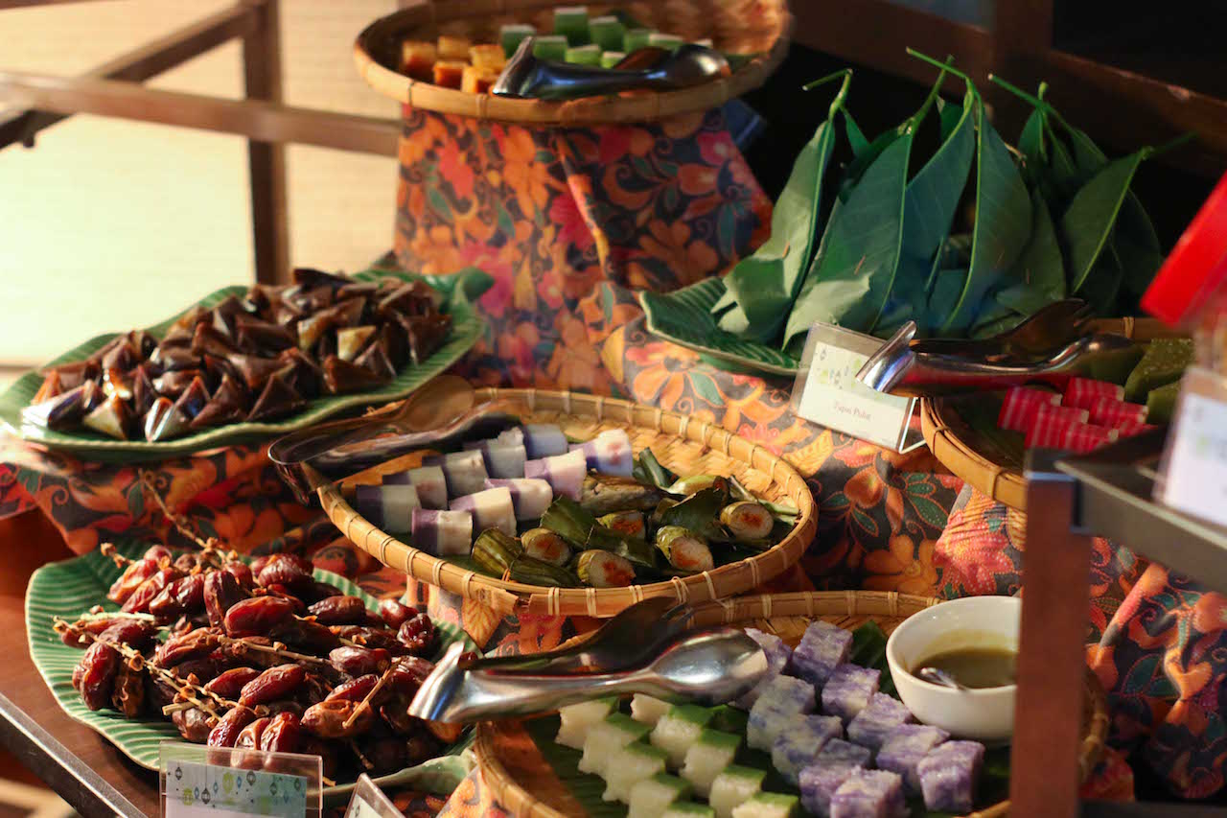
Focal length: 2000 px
Prompt: What's the camera's distance to the serving tong seen at (994, 358)? (in feet)
Response: 4.6

Prompt: How far is the green leaf plate seen at (148, 734) from me, looking through this camera? (in feet)
Response: 4.7

Prompt: Pixel (262, 626) — depth? (in feet)
Response: 4.7

Prompt: what is distance between the serving tong seen at (994, 358) and pixel (993, 668)
(in feet)
Response: 0.8

Prompt: Is pixel (993, 668) set back farther from the camera than pixel (584, 341)?
Response: no

Prompt: Estimate depth: pixel (139, 458). (in feet)
Response: 5.6

